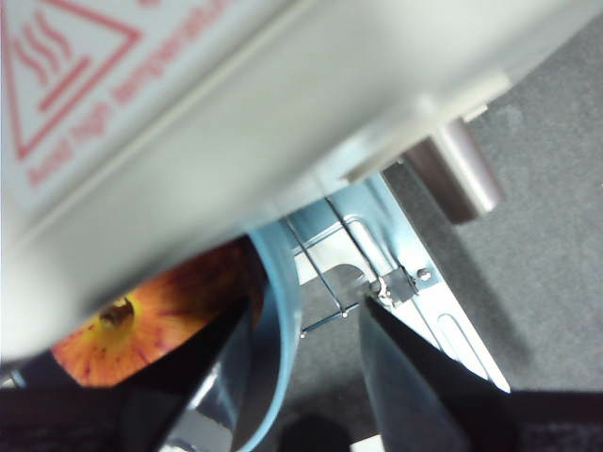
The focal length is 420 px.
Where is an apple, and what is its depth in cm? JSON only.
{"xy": [141, 325], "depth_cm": 12.7}
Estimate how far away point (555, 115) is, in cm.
20.9
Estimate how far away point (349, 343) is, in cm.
27.0
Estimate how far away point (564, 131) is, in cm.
20.9
